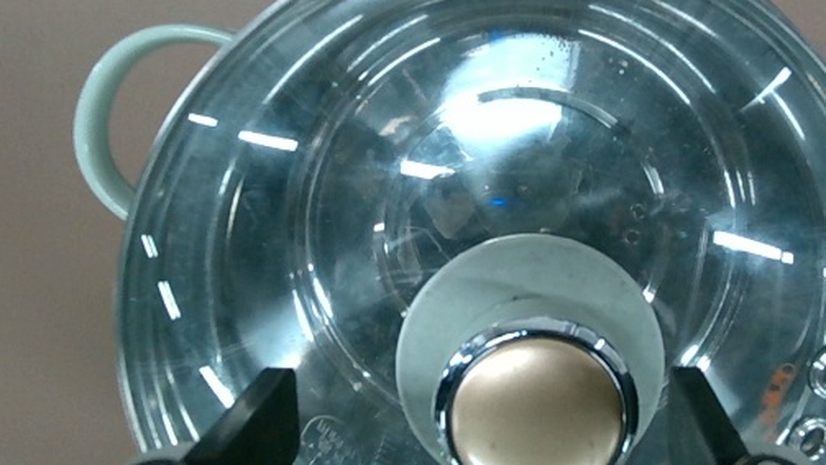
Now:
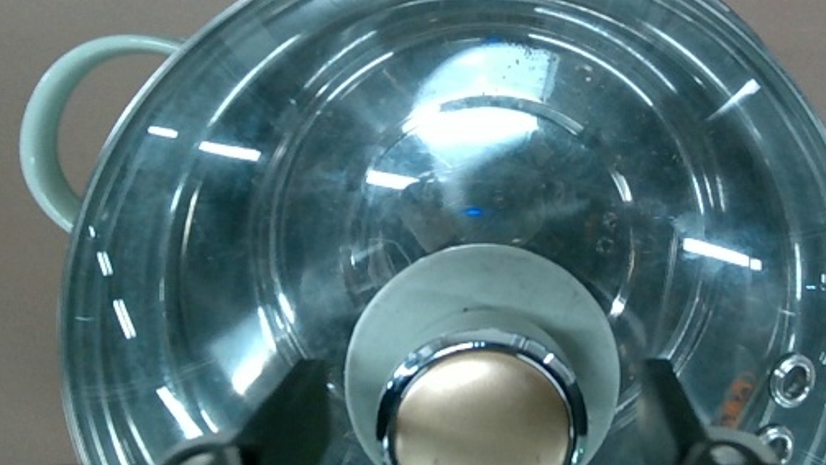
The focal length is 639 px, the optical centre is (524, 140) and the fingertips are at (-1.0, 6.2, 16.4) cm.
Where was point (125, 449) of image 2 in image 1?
[173, 423]
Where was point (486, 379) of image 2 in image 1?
[542, 366]
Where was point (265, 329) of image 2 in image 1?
[300, 314]
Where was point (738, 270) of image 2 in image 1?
[770, 263]
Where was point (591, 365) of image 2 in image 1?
[638, 354]
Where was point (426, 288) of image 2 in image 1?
[476, 277]
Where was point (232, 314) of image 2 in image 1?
[270, 299]
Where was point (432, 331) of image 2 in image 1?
[485, 319]
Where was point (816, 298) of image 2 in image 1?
out of view
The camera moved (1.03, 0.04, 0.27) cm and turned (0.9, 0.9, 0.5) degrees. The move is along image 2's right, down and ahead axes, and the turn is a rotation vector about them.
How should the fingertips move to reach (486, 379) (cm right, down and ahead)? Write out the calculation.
Same point in image 1: (542, 366)
Lens distortion: small
With the camera's turn undone = (542, 366) rotated by (-0.9, -0.9, -0.5) degrees = (534, 377)
Disparity in x = 534 − 486 = 48 px
Pixels from centre = 534 − 524 = 10 px
Depth = (focal length × move right − pixels from centre × move ahead) ÷ disparity = (639 × 1.03 − 10 × 0.27) ÷ 48 = (658.17 − 2.7) ÷ 48 = 655.47 ÷ 48 = 13.7 cm
Right of the camera = (x − centre x) × depth ÷ focal length = (486 − 524) × 13.7 ÷ 639 = -0.8 cm
Down from the camera = (y − centre y) × depth ÷ focal length = (379 − 140) × 13.7 ÷ 639 = 5.1 cm
From the fingertips = (right, down, depth) − fingertips = (-0.8, 5.1, 13.7) − (-1.0, 6.2, 16.4) = (0.2, -1.1, -2.7) cm
Would the fingertips close on that exact spot? maybe
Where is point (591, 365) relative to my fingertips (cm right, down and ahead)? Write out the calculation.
Same point in image 1: (638, 354)
Lens distortion: small
With the camera's turn undone = (638, 354) rotated by (-0.9, -0.9, -0.5) degrees = (630, 364)
Disparity in x = 630 − 591 = 39 px
Pixels from centre = 630 − 524 = 106 px
Depth = (focal length × move right − pixels from centre × move ahead) ÷ disparity = (639 × 1.03 − 106 × 0.27) ÷ 39 = (658.17 − 28.62) ÷ 39 = 629.55 ÷ 39 = 16.1 cm
Right of the camera = (x − centre x) × depth ÷ focal length = (591 − 524) × 16.1 ÷ 639 = 1.7 cm
Down from the camera = (y − centre y) × depth ÷ focal length = (365 − 140) × 16.1 ÷ 639 = 5.7 cm
From the fingertips = (right, down, depth) − fingertips = (1.7, 5.7, 16.1) − (-1.0, 6.2, 16.4) = (2.7, -0.5, -0.3) cm
Would the fingertips close on that exact spot? maybe
